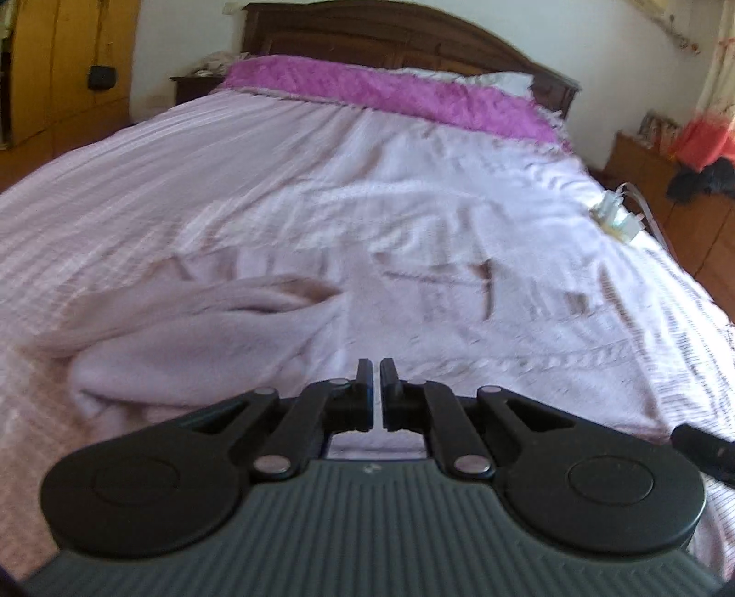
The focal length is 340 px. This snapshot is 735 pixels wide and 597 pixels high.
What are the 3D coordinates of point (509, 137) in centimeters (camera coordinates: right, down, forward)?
(66.3, -71.9, 147.0)

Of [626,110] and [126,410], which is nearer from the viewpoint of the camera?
[126,410]

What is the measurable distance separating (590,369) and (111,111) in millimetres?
2769

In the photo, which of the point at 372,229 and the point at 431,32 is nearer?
the point at 372,229

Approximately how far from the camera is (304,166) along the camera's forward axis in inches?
21.74

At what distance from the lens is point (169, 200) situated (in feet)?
1.24

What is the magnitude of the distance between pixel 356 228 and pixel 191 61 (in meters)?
2.29

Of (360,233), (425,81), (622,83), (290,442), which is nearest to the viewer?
(290,442)

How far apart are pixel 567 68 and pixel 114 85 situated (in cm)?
309.2

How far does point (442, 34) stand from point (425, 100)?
0.75 metres

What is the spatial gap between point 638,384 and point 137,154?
33.04 inches

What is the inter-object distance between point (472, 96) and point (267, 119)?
3.670ft

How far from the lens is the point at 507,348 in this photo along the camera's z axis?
279mm

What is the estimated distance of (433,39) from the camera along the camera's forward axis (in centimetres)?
165.9

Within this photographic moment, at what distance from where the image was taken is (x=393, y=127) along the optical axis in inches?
41.13

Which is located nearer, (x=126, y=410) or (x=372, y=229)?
(x=126, y=410)

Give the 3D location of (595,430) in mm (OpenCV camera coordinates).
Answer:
(51, 34, 61)

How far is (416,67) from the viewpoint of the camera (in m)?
1.72

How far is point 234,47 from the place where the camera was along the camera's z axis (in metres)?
1.69

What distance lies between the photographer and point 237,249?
0.985 feet

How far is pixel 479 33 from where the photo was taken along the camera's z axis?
1.61 m

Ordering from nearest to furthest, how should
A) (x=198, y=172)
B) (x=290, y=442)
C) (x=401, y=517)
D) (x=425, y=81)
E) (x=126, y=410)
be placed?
1. (x=401, y=517)
2. (x=290, y=442)
3. (x=126, y=410)
4. (x=198, y=172)
5. (x=425, y=81)

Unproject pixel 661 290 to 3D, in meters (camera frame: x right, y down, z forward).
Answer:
(0.575, 0.013, 0.503)
